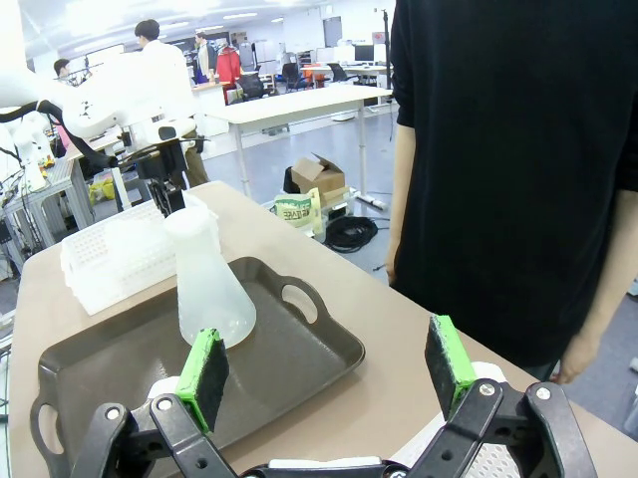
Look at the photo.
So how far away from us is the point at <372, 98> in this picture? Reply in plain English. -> Looking through the camera, the point at <372, 98> is about 209.2 cm away.
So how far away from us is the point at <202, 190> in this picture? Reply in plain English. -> Looking through the camera, the point at <202, 190> is about 91.4 cm away.
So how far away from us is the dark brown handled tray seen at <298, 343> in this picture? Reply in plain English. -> Looking through the camera, the dark brown handled tray seen at <298, 343> is about 43.9 cm away.
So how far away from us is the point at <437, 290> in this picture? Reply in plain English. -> Looking through the camera, the point at <437, 290> is about 57.7 cm away.
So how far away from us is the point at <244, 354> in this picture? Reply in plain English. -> Looking through the camera, the point at <244, 354> is about 42.9 cm away.
